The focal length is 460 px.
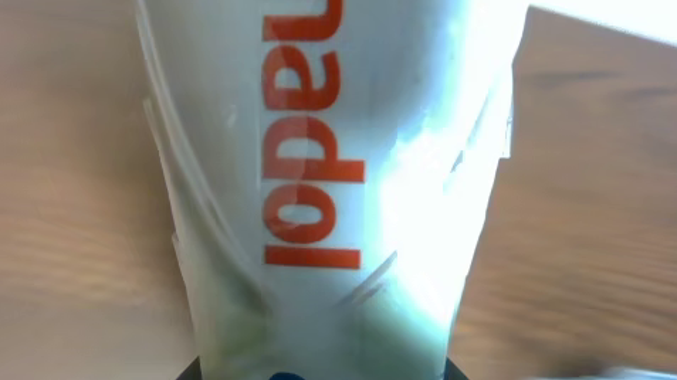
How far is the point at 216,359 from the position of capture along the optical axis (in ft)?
0.238

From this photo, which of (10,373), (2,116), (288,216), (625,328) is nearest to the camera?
(288,216)

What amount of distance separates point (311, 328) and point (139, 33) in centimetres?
35.4

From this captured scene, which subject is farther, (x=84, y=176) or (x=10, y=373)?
(x=84, y=176)

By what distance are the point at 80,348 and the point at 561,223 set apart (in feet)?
1.281

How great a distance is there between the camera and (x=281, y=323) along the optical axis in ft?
0.222

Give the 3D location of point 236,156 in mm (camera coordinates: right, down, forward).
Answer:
(-14, -5, 64)

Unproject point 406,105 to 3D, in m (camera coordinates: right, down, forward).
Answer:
(0.009, -0.011, 0.061)

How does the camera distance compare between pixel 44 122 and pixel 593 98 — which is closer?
pixel 44 122

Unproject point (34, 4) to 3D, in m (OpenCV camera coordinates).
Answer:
(-0.230, -0.140, 0.336)

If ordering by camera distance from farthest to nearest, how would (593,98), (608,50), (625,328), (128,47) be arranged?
(608,50), (593,98), (625,328), (128,47)

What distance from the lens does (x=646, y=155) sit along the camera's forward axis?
18.84 inches

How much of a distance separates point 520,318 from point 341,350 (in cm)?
34.7

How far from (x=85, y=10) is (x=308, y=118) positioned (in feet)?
1.202

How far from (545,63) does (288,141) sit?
48.2cm

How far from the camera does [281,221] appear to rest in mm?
65

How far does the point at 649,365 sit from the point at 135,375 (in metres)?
0.408

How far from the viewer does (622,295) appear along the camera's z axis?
0.411 metres

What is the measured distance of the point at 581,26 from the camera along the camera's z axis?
1.679 ft

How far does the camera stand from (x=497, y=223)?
1.300 ft

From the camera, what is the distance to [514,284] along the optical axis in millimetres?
382

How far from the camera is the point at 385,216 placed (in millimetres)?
65

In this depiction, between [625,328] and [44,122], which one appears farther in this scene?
[625,328]
